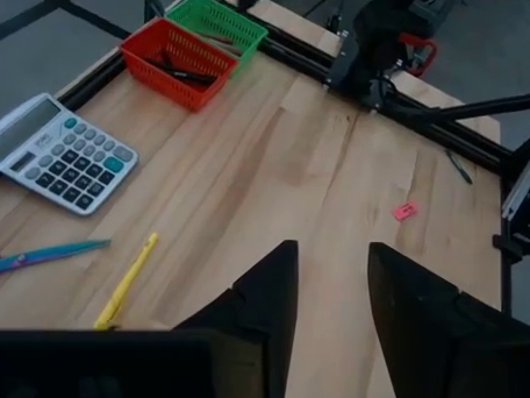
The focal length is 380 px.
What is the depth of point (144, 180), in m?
0.521
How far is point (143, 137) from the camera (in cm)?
55.7
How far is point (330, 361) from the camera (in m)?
0.475
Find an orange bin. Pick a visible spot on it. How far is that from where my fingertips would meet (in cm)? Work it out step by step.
Where the fingertips would meet: pixel (339, 263), depth ≈ 11.0 cm
Orange bin: pixel (160, 38), depth ≈ 63.3 cm
Ahead = object depth - fingertip depth = 63.3 - 11.0 = 52.3 cm
Right of the fingertips ≈ -25.3 cm
Down from the fingertips ≈ -28.7 cm
Straight-line distance = √(ahead² + right² + down²) = √(52.3² + (-25.3)² + (-28.7)²) = 64.8 cm
